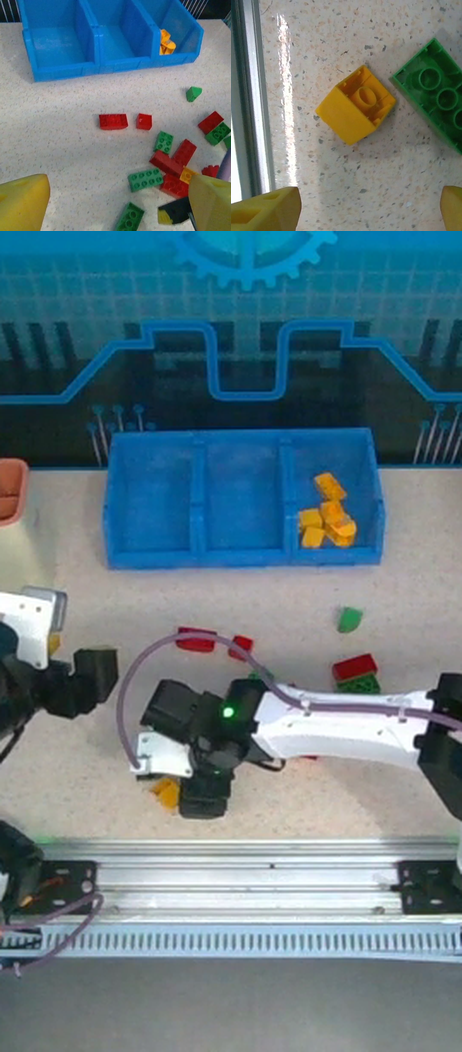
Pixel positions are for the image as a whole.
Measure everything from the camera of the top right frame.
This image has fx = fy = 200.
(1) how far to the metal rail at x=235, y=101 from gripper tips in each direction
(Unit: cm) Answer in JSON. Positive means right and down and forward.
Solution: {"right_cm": -9.1, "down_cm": -2.7, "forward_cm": 5.7}
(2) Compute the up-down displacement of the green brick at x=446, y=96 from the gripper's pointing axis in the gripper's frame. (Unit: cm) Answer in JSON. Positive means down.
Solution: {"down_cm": -3.4}
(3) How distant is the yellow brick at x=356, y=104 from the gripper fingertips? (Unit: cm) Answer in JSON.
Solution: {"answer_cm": 5.0}
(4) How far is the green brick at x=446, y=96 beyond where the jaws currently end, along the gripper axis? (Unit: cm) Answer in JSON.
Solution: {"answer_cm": 4.6}
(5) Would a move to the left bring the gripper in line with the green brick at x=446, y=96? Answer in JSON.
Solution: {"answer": false}
